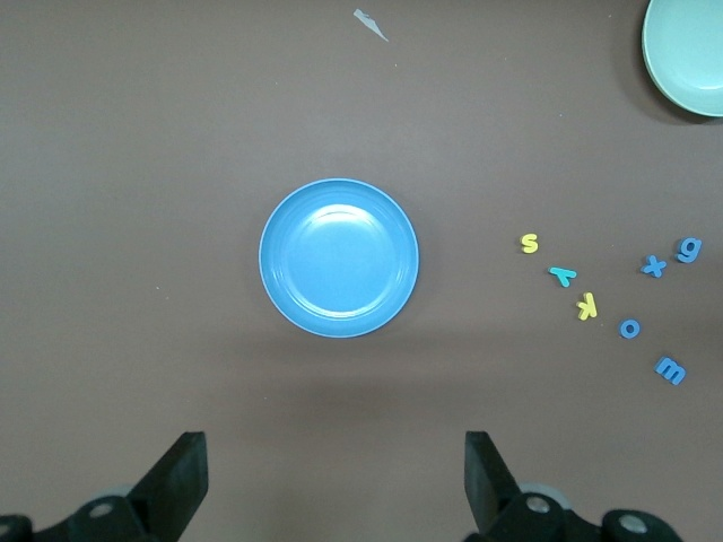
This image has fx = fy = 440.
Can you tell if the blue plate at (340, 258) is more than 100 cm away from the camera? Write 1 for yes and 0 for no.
0
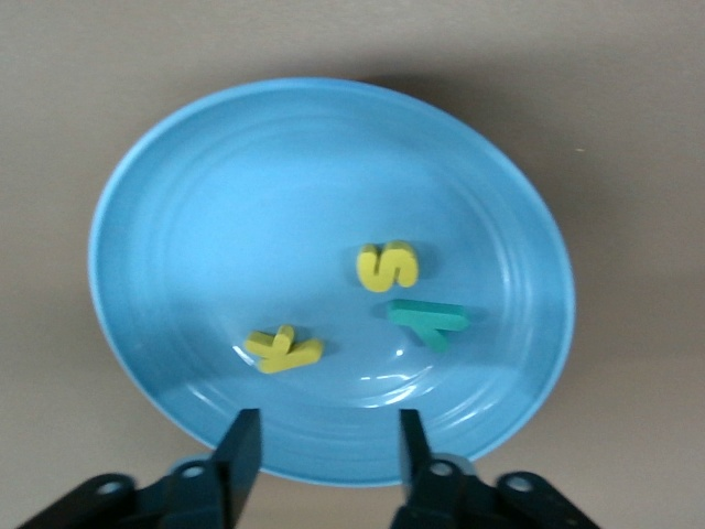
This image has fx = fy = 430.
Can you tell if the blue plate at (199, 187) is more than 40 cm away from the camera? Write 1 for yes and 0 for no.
0
